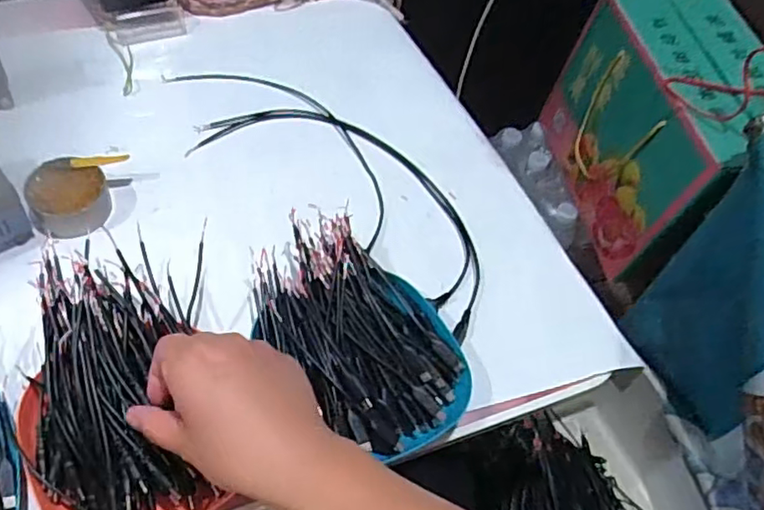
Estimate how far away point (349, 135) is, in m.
0.546
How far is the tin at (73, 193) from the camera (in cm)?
50.4
